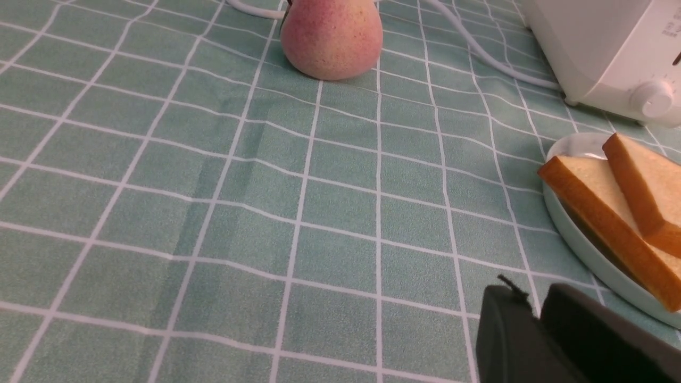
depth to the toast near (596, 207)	12 in
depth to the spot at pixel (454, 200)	12 in
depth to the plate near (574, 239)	12 in
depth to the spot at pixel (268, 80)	13 in
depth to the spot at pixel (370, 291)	9 in
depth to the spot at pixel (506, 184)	13 in
